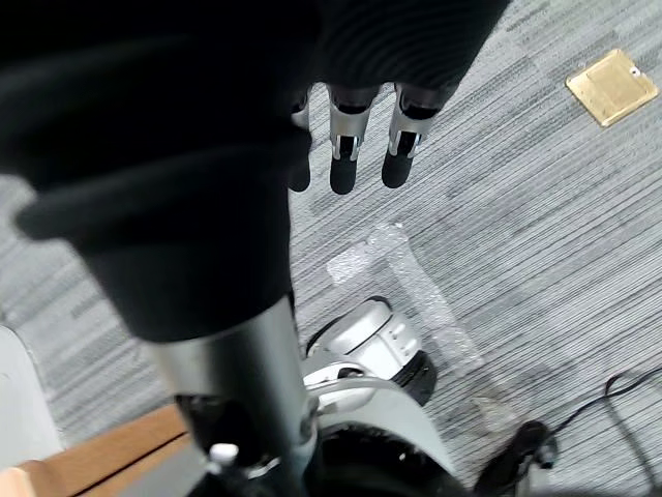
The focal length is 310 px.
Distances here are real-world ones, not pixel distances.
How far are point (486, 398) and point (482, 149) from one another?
51.4cm

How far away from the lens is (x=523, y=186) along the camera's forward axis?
643mm

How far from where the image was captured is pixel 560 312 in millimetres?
609

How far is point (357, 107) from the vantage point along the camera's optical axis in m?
0.14

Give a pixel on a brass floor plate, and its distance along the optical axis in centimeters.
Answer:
[610, 84], 62.0 centimeters

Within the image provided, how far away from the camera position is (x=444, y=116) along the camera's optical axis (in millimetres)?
694

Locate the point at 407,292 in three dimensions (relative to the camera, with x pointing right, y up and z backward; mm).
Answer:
(182, -68, -674)

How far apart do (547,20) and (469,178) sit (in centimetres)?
38.3

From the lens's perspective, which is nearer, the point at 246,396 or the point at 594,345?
the point at 246,396

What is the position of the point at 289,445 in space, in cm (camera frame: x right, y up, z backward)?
(-1.3, -7.0, -11.9)

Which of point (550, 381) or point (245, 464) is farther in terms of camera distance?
point (550, 381)

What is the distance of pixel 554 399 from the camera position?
600 mm

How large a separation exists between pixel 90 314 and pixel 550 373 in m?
1.09

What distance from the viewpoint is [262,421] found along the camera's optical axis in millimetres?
110

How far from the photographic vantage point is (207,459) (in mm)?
117

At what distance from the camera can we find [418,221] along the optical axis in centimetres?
68.3

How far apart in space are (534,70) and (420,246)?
0.44 m

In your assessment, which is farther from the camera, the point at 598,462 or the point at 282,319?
the point at 598,462
